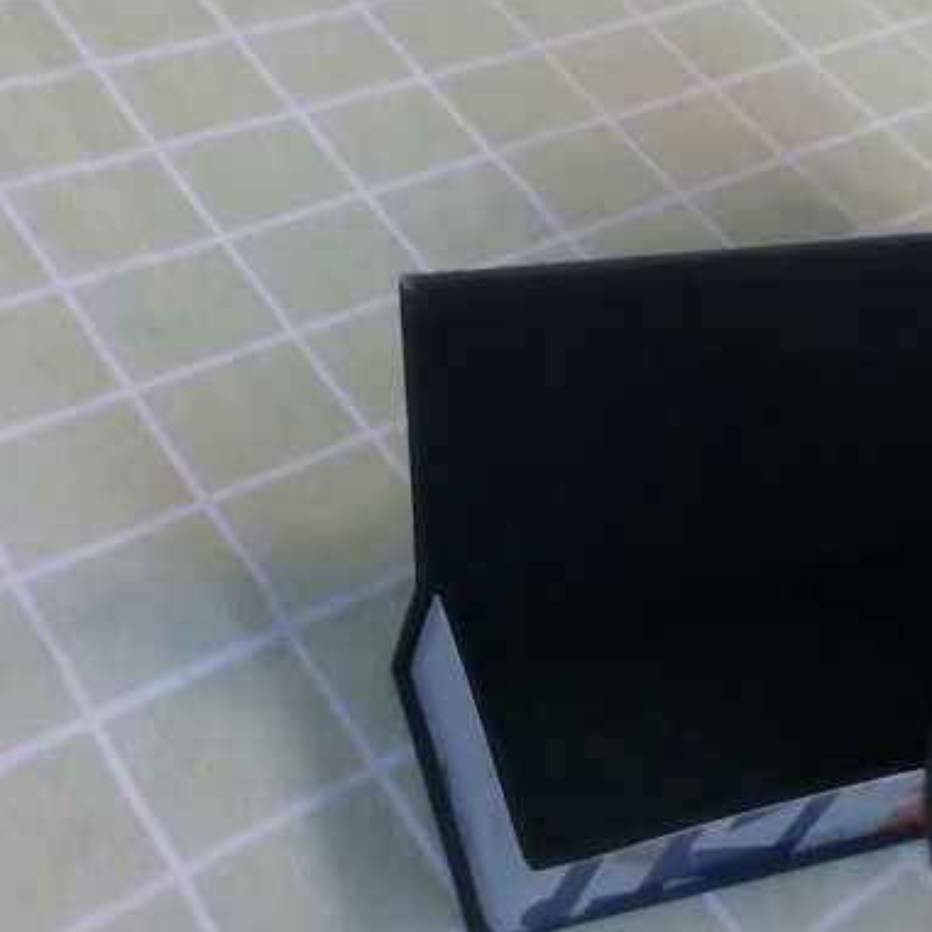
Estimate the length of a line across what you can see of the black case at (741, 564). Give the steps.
Actual size ≈ 13.4 cm
Edge pixels: (701, 254), (782, 870)
Size in pixels = sqrt((782 - 701)^2 + (870 - 254)^2) = 621 px
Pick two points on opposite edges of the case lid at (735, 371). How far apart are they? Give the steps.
Actual size ≈ 7.3 cm
Edge pixels: (726, 253), (753, 577)
Size in pixels = sqrt((753 - 726)^2 + (577 - 253)^2) = 325 px
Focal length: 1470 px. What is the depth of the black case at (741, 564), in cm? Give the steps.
Depth = focal length * actual size / size in pixels = 1470 * 13.4 / 621 = 31.7 cm
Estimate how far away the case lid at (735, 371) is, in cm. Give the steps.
Depth = focal length * actual size / size in pixels = 1470 * 7.3 / 325 = 33.0 cm
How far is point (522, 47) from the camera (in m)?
0.505
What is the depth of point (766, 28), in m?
0.543
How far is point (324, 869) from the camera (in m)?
0.305
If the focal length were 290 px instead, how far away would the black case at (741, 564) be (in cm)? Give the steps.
Depth = focal length * actual size / size in pixels = 290 * 13.4 / 621 = 6.3 cm
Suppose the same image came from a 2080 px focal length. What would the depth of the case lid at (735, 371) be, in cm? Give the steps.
Depth = focal length * actual size / size in pixels = 2080 * 7.3 / 325 = 46.7 cm
